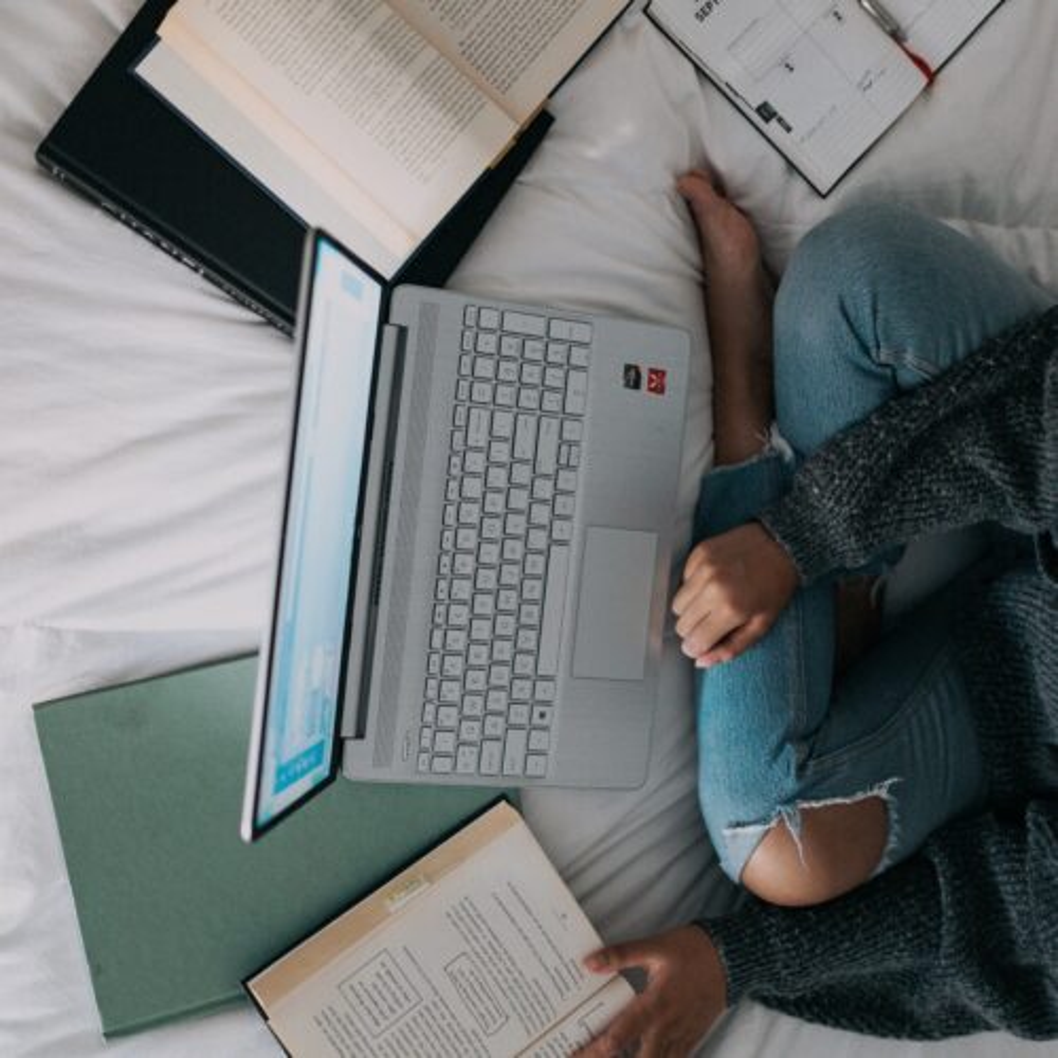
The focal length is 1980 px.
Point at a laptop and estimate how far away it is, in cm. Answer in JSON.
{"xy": [466, 544], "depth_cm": 140.4}
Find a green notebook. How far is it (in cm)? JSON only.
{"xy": [193, 845], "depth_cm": 144.5}
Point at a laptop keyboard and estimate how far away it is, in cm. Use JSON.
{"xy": [506, 542], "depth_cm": 141.3}
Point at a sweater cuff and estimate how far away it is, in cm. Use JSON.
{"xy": [741, 955], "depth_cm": 146.2}
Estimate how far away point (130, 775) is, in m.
1.442
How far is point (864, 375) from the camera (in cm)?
141.3
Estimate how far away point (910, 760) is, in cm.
147.8
